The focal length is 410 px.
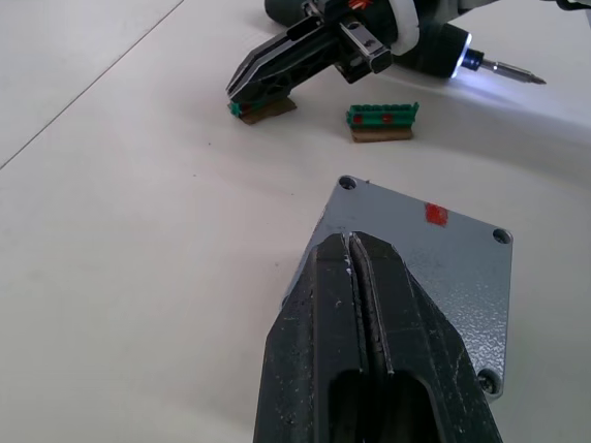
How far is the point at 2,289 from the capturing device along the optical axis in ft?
0.570

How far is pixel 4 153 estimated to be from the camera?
225mm

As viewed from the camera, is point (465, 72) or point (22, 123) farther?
point (465, 72)

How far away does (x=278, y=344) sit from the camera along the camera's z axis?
0.208 ft

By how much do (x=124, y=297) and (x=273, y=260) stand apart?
0.217ft

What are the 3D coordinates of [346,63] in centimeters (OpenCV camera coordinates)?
(3.1, -9.6, 24.3)

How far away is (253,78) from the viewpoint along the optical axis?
0.776 ft

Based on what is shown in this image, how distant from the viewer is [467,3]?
24.1 centimetres

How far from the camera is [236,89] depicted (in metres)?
0.244

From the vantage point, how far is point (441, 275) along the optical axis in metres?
0.138

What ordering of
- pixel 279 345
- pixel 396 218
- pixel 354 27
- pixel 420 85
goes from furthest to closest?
1. pixel 420 85
2. pixel 354 27
3. pixel 396 218
4. pixel 279 345

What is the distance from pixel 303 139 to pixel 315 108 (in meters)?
0.031

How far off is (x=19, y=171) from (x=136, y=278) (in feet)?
0.326

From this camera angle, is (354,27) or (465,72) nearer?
(354,27)

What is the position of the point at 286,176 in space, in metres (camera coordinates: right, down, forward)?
(-0.005, -0.026, 0.229)

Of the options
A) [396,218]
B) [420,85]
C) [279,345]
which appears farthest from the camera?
[420,85]

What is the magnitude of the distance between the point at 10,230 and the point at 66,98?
0.338ft

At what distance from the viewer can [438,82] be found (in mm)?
300

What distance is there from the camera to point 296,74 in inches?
9.68

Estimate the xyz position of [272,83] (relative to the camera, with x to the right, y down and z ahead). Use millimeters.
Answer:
(-14, -83, 241)

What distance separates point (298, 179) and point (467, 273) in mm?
114

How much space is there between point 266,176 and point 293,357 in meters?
0.173

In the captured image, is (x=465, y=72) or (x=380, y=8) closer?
(x=380, y=8)
